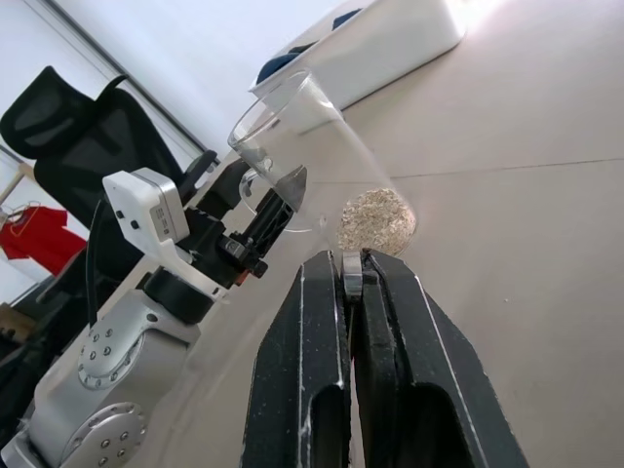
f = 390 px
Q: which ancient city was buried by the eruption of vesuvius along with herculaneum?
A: pompeii, in 79 ad
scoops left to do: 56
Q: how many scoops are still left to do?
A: there are 56 scoops left to do.
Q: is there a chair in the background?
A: yes, there's a chair behind the robot arm on the left.
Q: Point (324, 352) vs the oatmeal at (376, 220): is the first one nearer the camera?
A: yes
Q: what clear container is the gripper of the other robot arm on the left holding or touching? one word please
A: pitcher
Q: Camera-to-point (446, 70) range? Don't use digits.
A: thirty-five centimetres
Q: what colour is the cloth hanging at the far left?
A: the cloth hanging there is red.
